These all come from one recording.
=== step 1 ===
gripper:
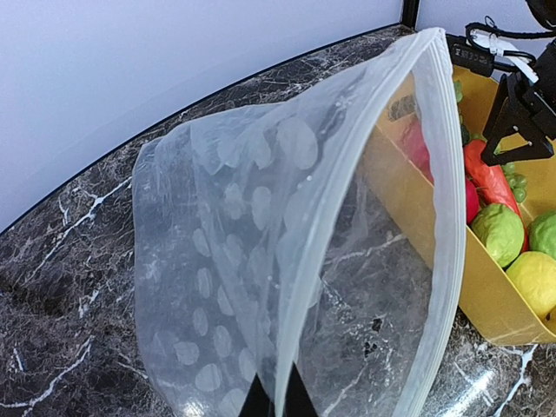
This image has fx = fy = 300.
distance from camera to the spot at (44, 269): 35 cm
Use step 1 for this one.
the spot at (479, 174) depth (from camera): 28 cm
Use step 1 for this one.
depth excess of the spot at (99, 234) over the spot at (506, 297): 20 cm
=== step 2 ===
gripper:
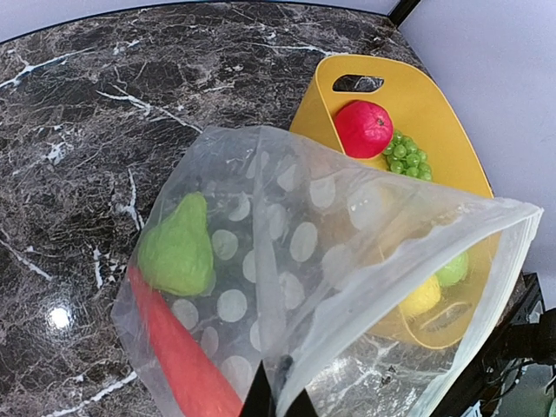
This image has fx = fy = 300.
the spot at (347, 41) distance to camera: 49 cm
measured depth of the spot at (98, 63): 32 cm
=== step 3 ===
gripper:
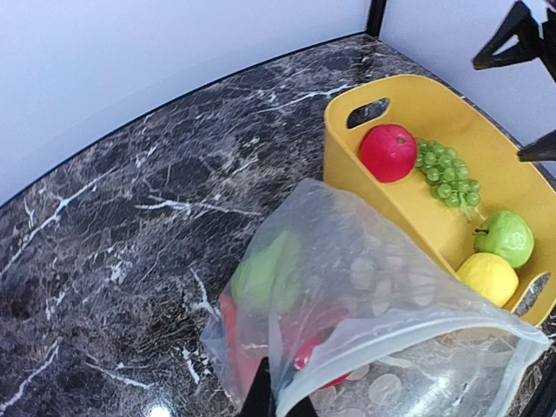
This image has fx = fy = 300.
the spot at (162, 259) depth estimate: 33 cm
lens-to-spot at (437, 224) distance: 35 cm
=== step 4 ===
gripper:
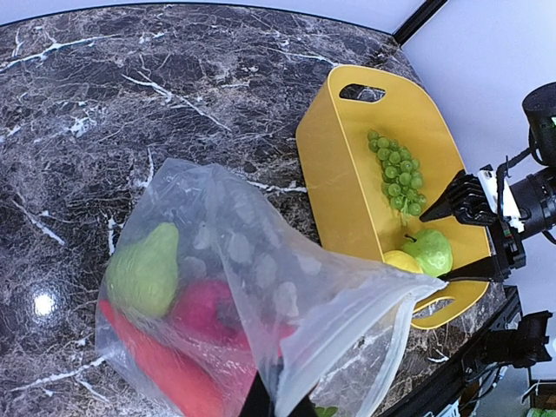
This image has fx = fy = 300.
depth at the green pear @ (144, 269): 24 cm
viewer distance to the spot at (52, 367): 21 cm
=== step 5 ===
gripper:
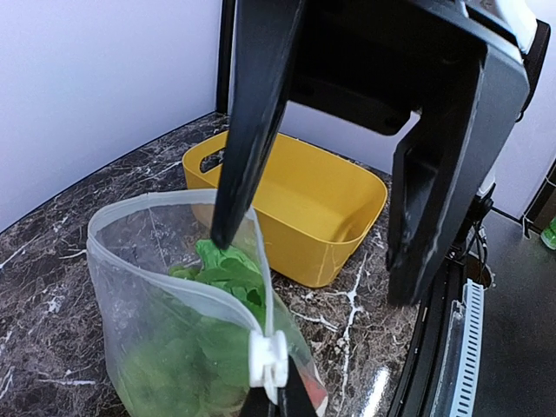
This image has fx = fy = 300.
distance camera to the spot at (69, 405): 24 cm
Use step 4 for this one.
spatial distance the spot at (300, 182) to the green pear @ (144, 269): 22 cm
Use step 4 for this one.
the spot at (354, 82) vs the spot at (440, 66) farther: The spot at (440, 66)
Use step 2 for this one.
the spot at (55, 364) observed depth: 21 cm
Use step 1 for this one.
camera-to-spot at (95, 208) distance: 39 cm
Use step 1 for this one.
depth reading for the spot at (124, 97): 42 cm
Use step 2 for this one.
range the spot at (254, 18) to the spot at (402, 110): 29 cm
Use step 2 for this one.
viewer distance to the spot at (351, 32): 51 cm
